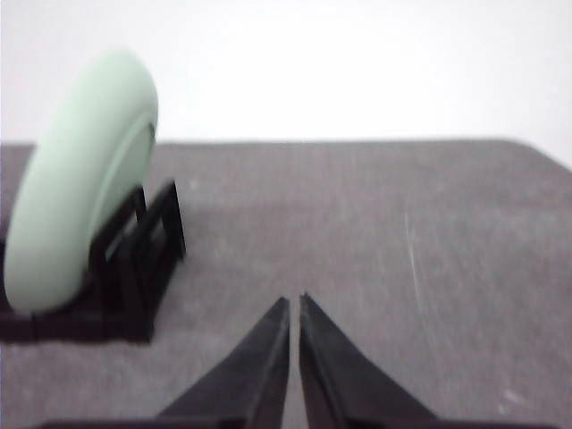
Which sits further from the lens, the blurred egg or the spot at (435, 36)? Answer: I can't tell, because I don't see any blurred egg.
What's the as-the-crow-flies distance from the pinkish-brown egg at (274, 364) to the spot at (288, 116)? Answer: I don't see the pinkish-brown egg anywhere in the frame.
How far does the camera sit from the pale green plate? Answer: About 23.0 centimetres from the camera.
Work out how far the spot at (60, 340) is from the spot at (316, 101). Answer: That's roughly 52.5 centimetres.
